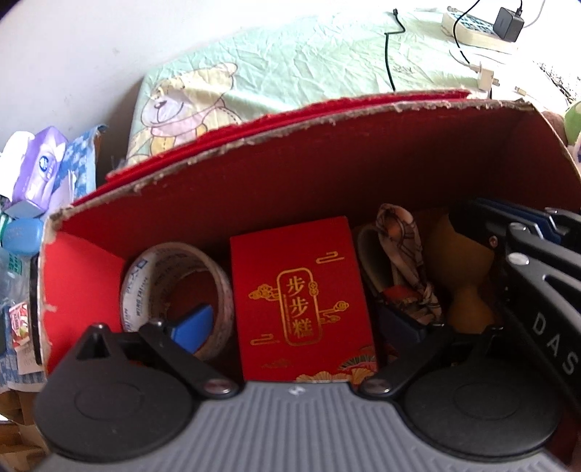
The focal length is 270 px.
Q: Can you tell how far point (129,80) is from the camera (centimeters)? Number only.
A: 36.2
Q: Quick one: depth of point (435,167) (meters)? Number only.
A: 0.151
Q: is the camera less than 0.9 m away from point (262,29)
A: yes
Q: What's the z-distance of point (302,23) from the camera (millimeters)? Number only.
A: 356
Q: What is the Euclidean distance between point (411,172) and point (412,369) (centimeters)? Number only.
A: 12.1
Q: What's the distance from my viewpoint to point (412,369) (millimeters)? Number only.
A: 65
